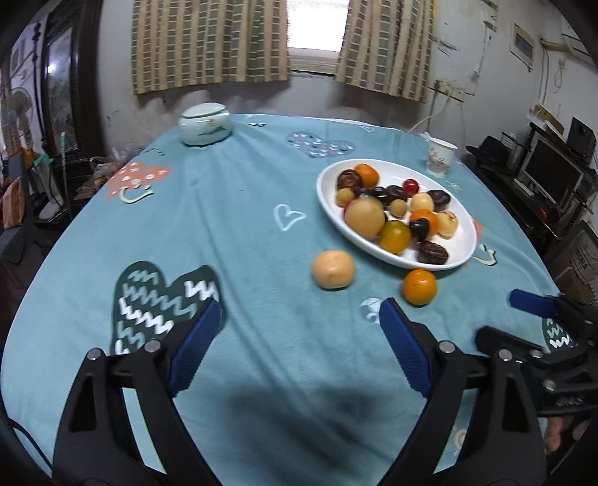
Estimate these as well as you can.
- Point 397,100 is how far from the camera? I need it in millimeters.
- Around 978mm
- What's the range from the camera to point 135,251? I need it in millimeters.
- Around 238mm
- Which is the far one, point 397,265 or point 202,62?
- Point 202,62
